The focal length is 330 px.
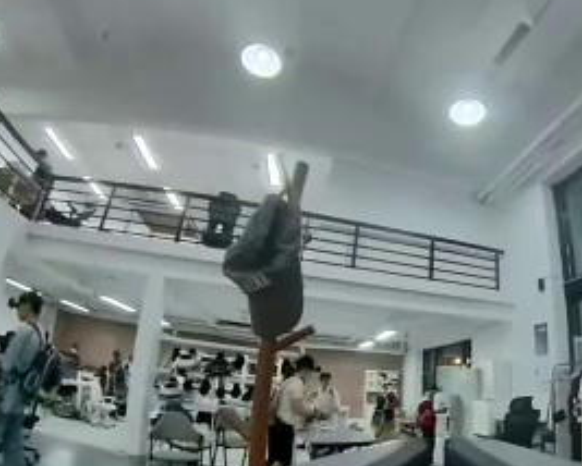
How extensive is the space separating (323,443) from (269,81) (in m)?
4.310

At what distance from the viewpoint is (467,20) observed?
3.004 meters

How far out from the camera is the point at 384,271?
14.371 feet

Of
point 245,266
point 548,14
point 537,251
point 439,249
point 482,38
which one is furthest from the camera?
point 439,249

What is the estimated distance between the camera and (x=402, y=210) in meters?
4.955

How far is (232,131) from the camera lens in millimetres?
5391

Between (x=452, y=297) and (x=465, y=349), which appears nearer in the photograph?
(x=452, y=297)

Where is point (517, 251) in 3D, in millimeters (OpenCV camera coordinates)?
(3292, 207, 4086)

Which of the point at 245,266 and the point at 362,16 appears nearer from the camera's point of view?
the point at 245,266

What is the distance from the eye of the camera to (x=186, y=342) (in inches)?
173.90

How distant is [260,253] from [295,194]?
163 mm

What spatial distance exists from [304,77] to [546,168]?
3.535 meters

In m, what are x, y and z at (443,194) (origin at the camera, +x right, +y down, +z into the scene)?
(2.451, -0.699, 5.091)

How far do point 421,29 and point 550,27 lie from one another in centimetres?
142.5

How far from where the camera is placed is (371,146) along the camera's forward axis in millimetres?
5051

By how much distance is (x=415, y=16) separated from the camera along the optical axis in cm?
321.5

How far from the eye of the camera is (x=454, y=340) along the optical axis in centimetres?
535.1

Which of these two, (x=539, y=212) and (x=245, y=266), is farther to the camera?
(x=539, y=212)

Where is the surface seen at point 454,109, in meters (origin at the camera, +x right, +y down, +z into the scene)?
(1.932, -1.650, 3.765)

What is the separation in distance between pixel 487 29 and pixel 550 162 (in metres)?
1.999

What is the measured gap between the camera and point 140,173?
6370 mm

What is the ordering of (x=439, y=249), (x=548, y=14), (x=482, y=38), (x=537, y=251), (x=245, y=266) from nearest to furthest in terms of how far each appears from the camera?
(x=245, y=266)
(x=548, y=14)
(x=482, y=38)
(x=537, y=251)
(x=439, y=249)

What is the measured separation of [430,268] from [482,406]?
2.220 meters
